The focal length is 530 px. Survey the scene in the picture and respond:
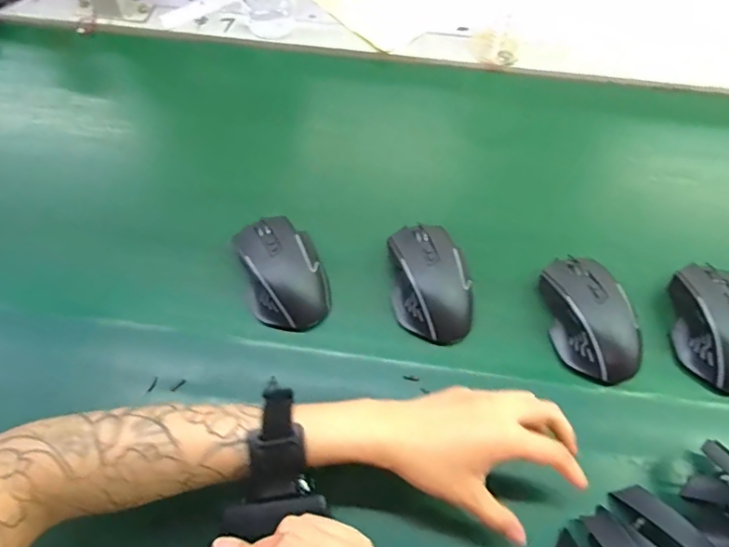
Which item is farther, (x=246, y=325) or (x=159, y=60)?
(x=159, y=60)

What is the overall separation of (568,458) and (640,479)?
0.097 meters

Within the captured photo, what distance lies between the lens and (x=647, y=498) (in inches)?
15.58

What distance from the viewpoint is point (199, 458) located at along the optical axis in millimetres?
323

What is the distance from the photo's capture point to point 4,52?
0.687 m

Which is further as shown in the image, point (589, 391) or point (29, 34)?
point (29, 34)

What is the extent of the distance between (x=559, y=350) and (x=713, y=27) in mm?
568

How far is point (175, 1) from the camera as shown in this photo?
27.80 inches

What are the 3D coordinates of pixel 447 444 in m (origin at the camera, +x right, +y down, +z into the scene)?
(0.054, 0.112, 0.346)

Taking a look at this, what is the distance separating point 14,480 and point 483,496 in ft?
0.942

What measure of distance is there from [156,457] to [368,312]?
0.799 ft

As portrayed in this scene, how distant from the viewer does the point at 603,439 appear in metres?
0.432

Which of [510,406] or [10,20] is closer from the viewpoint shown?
[510,406]

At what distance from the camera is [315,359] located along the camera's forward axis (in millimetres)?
456

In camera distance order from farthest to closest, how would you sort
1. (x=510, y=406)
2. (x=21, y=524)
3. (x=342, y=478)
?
(x=342, y=478) > (x=510, y=406) > (x=21, y=524)

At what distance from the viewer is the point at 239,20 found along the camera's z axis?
0.683 m

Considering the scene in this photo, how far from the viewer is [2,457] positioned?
0.993 ft

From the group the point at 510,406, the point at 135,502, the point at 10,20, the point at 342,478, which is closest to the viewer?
the point at 135,502

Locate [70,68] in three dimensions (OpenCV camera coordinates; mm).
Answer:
(-401, -279, 705)

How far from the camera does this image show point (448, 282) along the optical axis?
0.466m

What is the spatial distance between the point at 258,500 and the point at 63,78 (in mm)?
646

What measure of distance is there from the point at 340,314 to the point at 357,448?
176mm

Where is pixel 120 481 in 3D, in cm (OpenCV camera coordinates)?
(-14.8, 12.6, 31.4)
